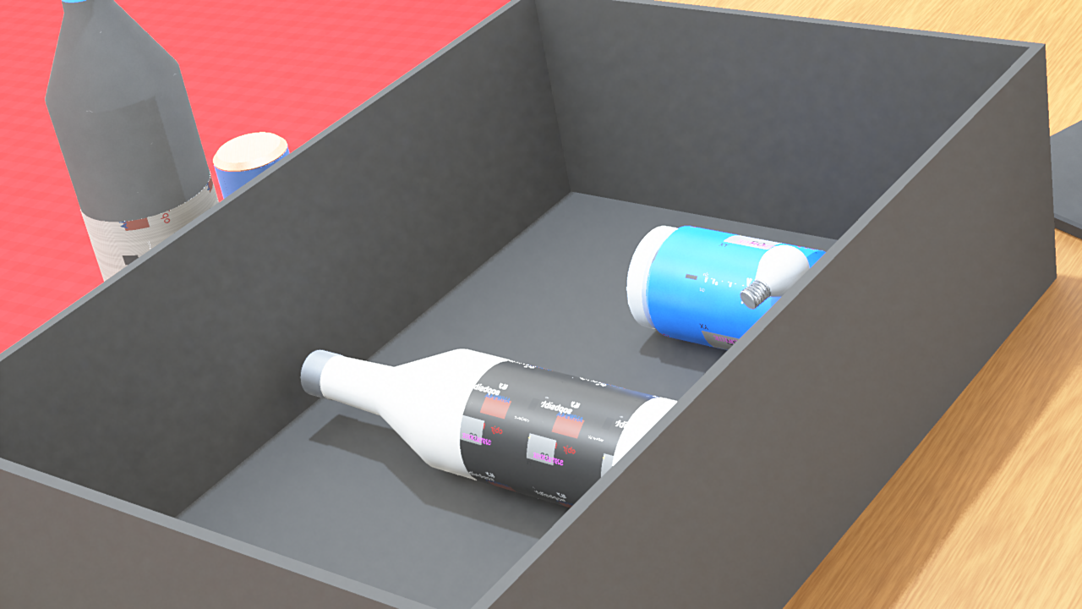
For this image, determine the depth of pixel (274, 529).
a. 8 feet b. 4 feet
b
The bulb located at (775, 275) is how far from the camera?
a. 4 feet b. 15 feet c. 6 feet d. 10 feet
a
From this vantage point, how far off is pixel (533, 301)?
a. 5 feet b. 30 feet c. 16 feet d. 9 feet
a
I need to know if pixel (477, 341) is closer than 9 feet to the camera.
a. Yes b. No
a
